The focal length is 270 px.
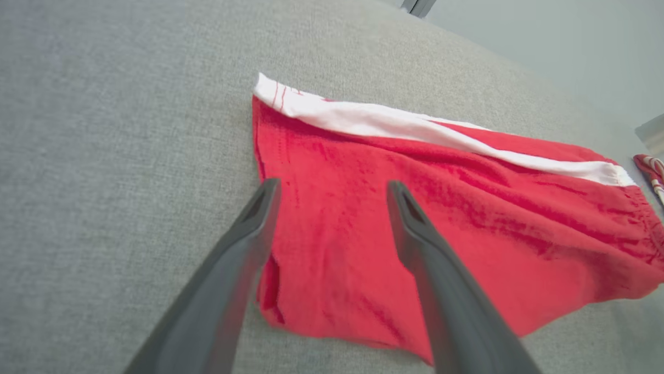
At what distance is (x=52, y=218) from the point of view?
11.3cm

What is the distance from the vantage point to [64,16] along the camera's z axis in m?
0.154

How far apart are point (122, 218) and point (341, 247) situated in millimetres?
111

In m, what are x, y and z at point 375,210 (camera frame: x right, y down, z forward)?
(0.027, 0.014, 0.167)

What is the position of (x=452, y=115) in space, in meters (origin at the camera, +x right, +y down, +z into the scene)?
(0.113, -0.068, 0.250)

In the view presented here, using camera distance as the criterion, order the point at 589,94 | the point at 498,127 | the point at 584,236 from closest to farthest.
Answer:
the point at 584,236
the point at 498,127
the point at 589,94

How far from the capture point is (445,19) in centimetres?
68.7

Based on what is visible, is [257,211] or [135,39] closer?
[257,211]

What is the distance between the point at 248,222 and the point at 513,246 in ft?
0.632

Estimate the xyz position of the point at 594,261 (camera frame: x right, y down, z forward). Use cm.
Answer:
(20.3, 5.8, 20.5)

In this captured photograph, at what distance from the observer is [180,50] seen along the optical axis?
0.172m

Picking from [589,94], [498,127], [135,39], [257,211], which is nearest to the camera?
[257,211]

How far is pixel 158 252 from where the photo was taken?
0.124m

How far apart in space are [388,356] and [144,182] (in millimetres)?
159

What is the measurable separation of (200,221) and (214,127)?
0.190 feet

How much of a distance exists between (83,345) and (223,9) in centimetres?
23.6

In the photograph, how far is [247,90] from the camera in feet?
0.582

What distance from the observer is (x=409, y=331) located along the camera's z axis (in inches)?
5.82

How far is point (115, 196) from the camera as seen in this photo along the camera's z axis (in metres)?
0.125

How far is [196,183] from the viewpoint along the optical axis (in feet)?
0.464

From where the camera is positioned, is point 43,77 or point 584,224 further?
point 584,224

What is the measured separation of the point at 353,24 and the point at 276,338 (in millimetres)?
278

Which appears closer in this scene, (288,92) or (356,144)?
(288,92)
